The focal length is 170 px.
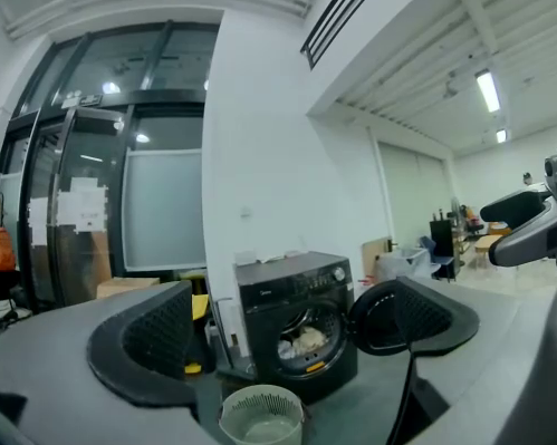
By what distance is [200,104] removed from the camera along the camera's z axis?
1.627 metres

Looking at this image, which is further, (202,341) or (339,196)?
(339,196)

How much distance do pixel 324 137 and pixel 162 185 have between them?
6.296 feet

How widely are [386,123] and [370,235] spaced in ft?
6.786

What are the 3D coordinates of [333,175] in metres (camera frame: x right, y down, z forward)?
(0.643, -0.548, 1.872)

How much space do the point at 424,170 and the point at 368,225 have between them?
9.283 feet

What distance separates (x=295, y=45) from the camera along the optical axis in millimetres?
1804

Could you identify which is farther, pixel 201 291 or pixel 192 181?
pixel 201 291

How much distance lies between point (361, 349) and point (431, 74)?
9.396ft

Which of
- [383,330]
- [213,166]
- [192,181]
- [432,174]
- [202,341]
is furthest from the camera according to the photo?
[432,174]

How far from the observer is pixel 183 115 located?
5.498 ft

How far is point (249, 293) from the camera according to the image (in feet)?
2.294

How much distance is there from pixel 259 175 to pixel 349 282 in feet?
3.933

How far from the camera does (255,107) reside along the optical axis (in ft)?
5.156

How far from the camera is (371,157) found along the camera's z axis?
216.6cm

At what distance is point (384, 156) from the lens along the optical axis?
8.119 ft

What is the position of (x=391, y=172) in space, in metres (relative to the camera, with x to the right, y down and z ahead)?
(1.981, -0.852, 2.514)

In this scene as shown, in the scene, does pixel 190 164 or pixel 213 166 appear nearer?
pixel 213 166

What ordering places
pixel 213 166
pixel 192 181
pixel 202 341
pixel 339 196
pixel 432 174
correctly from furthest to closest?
pixel 432 174
pixel 339 196
pixel 192 181
pixel 213 166
pixel 202 341

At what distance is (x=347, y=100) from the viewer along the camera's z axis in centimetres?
185.2

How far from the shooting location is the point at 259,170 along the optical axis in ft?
5.169

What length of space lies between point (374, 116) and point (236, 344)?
3.550m

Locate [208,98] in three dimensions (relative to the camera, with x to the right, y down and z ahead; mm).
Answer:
(-750, -1236, 1406)
